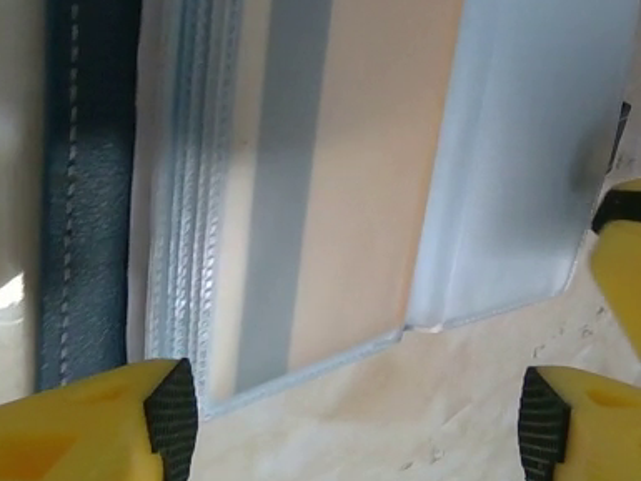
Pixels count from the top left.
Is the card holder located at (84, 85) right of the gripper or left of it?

Left

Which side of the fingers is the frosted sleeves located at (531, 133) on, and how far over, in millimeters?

Right: 43 millimeters

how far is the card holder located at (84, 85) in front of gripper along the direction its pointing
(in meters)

0.022 meters

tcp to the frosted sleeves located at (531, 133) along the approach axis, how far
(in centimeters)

8.0 centimeters

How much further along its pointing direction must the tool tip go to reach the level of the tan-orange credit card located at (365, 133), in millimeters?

47 millimeters

